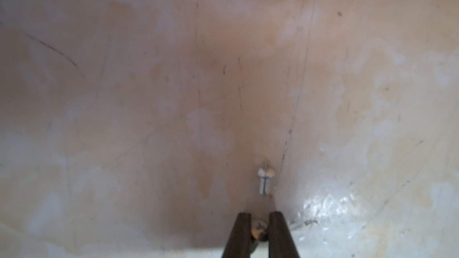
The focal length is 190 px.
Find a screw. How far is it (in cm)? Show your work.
Location: (265, 173)
Opposite edges: (266, 164), (266, 195)
Apparent size = 195 - 164 = 31 px
Physical size ≈ 1.5 cm
Distance from the camera = focal length * physical size / apparent size = 190 * 1.5 / 31 = 9.2 cm
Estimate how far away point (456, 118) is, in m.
0.096
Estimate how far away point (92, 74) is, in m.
0.086
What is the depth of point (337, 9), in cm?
8.6
